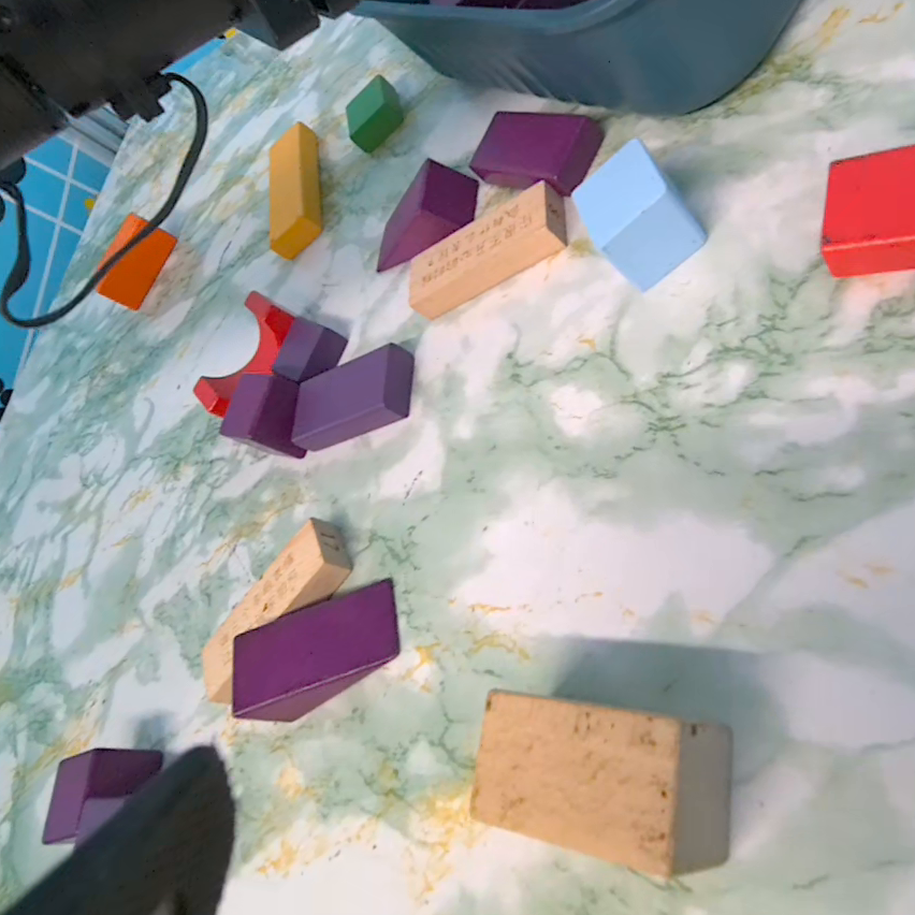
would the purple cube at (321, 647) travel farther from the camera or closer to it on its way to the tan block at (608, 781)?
closer

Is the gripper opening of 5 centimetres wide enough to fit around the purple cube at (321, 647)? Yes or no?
yes

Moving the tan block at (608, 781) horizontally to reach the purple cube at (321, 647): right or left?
left

